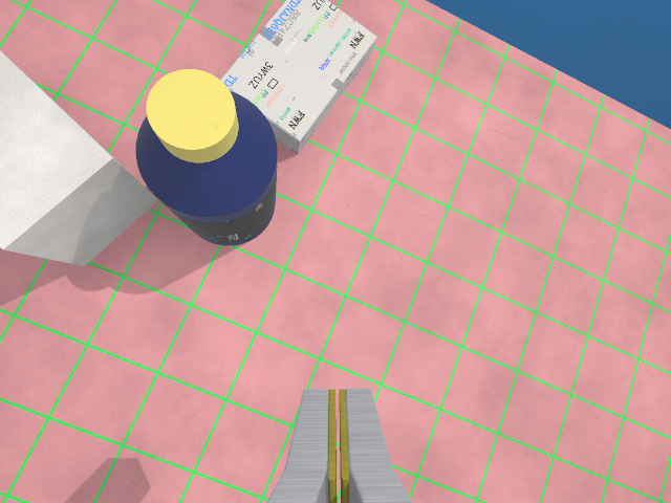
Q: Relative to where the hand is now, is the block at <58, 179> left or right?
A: left
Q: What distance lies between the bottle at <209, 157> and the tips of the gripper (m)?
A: 0.103 metres
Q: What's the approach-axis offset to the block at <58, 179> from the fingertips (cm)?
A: 9.6 centimetres
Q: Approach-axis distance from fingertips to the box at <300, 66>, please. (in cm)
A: 20.0 centimetres
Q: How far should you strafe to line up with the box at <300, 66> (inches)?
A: left by 0.9 inches
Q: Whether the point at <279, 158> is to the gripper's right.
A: no
